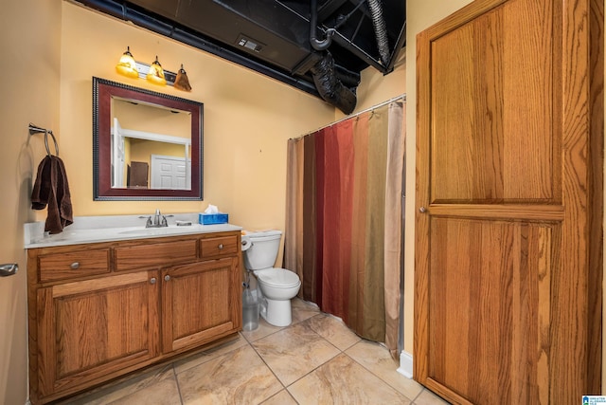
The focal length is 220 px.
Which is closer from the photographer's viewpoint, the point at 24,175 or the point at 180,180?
the point at 24,175

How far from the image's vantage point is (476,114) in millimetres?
1054

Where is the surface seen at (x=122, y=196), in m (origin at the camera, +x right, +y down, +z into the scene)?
(-1.35, -0.04, 1.65)

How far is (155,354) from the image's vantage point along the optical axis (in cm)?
132

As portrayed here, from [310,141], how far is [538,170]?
1.68 metres

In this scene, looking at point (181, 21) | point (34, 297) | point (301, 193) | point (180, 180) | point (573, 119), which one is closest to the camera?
point (573, 119)

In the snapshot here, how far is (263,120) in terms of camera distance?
7.62 feet

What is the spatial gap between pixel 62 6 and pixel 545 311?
3.14 meters

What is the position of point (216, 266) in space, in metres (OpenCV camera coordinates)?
(-0.61, 0.45, 1.55)

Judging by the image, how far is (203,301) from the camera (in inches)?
58.7

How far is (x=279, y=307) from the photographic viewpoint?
74.5 inches

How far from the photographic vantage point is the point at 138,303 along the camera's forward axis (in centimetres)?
128

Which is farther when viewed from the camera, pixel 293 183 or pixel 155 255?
pixel 293 183

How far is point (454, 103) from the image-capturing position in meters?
1.13

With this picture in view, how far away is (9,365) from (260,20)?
2.27 meters

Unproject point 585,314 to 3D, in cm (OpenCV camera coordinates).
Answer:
(103, 41, 80)

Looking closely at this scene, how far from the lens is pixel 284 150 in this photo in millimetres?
2484

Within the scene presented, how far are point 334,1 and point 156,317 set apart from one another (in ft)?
8.22

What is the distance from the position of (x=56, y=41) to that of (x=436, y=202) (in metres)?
2.51

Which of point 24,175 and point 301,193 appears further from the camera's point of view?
point 301,193

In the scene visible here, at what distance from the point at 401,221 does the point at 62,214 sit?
198 centimetres

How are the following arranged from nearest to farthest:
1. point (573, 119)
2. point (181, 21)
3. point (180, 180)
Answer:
point (573, 119) < point (181, 21) < point (180, 180)

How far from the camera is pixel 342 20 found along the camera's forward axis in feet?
5.74
